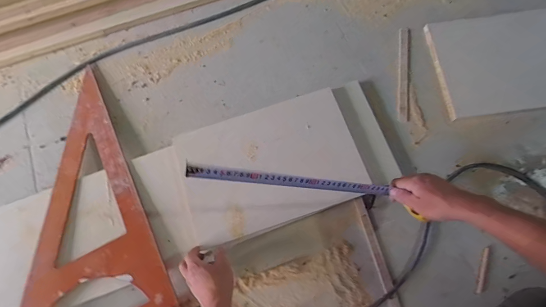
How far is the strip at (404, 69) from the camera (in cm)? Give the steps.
Edge pixels: (404, 27), (402, 122)
Physical span ≈ 22.3 cm
Apparent span = √((404 - 402)² + (122 - 27)²) = 95 px
Focal length ≈ 300 px
Depth = focal length · physical span / apparent span = 300 · 22.3 / 95 = 70.4 cm
